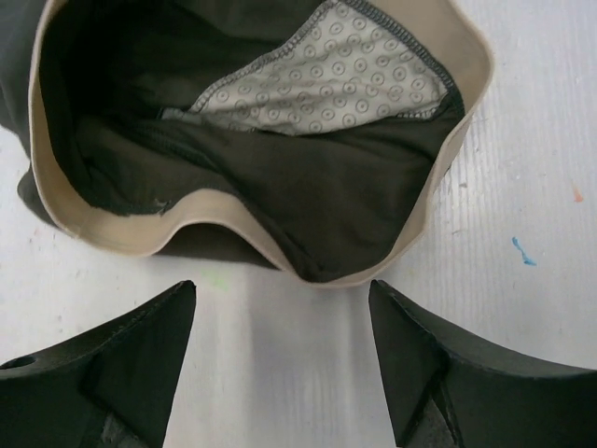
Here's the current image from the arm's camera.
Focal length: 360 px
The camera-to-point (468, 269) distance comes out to 18 cm.
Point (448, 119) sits 18 cm from the camera.
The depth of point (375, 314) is 14 cm.
